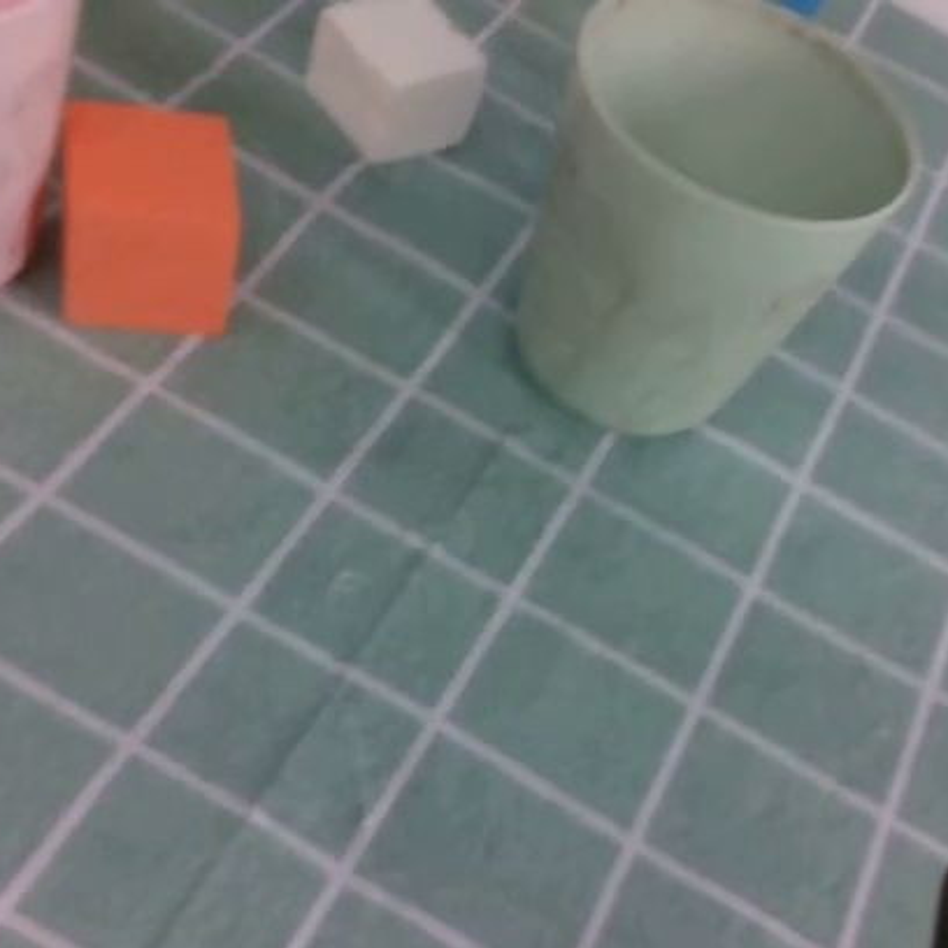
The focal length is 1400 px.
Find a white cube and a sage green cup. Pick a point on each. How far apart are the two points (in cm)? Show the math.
White cube: at (393, 70), depth: about 37.8 cm
Sage green cup: at (733, 156), depth: about 35.3 cm
Gap across the image: about 9.1 cm
Depth gap = 37.8 - 35.3 = 2.5 cm
Total distance = sqrt(gap across the image^2 + depth gap^2) = sqrt(9.1^2 + 2.5^2) = 9.4 cm
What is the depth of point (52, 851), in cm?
26.5
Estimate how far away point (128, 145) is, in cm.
31.8
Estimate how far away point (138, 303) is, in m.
0.331
